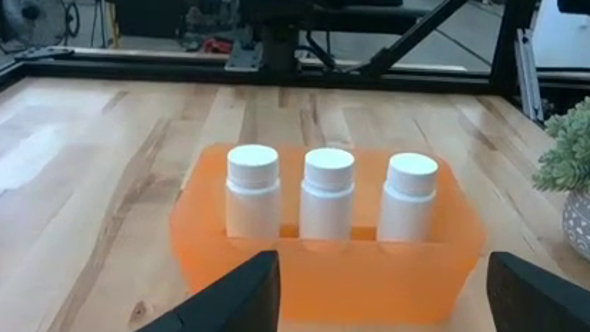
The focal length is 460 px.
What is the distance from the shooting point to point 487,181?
47.8cm

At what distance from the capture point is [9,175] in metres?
0.457

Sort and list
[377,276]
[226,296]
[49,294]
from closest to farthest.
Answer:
[226,296] < [377,276] < [49,294]

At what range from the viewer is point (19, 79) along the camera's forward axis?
0.684 metres

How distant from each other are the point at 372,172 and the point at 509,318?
0.884 ft

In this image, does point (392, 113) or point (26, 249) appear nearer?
point (26, 249)

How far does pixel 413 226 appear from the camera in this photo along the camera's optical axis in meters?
0.300

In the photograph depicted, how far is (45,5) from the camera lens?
356.1 cm

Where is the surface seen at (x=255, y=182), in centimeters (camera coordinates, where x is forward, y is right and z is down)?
(31.4, -2.6, 1.1)

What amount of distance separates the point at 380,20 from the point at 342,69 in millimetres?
368

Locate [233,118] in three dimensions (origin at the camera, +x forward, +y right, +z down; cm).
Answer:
(59.7, -7.5, -5.9)

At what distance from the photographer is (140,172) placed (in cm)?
47.2

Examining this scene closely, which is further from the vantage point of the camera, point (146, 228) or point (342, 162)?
point (146, 228)

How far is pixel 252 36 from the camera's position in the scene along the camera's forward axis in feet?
2.503

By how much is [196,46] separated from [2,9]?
323.8 centimetres

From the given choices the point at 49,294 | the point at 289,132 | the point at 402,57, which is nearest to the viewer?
the point at 49,294

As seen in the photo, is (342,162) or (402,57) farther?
(402,57)

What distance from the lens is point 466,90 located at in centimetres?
72.9

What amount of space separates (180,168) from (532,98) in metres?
0.521

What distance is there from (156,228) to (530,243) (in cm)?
31.6

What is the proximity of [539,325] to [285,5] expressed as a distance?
25.17 inches

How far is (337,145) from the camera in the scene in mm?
543

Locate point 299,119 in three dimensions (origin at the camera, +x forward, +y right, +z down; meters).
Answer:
(0.602, 0.007, -0.059)
